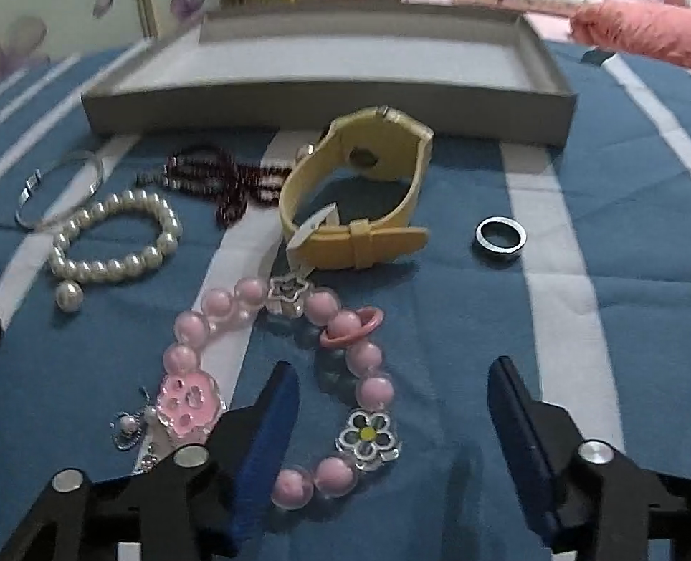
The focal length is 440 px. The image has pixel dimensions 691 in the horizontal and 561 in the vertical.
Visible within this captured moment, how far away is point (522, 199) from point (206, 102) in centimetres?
19.0

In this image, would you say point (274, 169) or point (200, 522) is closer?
point (200, 522)

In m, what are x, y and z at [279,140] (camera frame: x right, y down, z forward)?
(-0.039, -0.080, 0.244)

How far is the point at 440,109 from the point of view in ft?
0.731

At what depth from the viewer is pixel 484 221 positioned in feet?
0.592

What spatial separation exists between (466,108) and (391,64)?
12.7cm

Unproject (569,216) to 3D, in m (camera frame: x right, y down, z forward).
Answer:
(0.105, -0.030, 0.187)

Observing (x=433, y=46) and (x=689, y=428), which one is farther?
(x=433, y=46)

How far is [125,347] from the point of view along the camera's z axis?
0.156 metres

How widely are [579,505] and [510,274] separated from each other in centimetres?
11.4

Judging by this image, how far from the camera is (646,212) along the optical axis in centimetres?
18.5

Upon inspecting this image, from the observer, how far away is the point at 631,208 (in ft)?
0.615

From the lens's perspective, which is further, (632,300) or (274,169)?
(274,169)

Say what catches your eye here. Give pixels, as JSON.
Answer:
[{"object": "silver ring", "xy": [499, 233]}, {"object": "pink bead bracelet", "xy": [195, 357]}]

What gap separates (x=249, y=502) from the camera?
76 mm

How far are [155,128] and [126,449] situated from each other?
0.705 feet

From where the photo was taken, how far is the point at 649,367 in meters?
0.130

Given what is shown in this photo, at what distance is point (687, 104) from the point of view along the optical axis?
0.276 m
